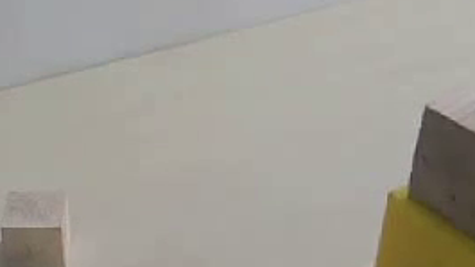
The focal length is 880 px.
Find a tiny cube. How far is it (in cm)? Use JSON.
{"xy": [34, 226], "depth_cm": 55.0}
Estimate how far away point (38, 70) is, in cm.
78.0
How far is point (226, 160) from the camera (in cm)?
67.6
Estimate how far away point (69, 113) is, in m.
0.74
